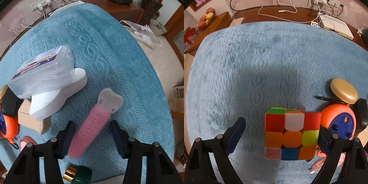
The estimated depth of the pink hair roller located at (90, 127) from the camera is 92 millimetres.
Along the camera's viewing axis, pixel (105, 143) is 113 millimetres out.
Looking through the camera, pixel (61, 129) is about 119 millimetres away.
The vector from the pink hair roller located at (90, 127) to pixel (105, 143) has a length of 47 millimetres.
From the lens, pixel (113, 65) is about 121 millimetres away.
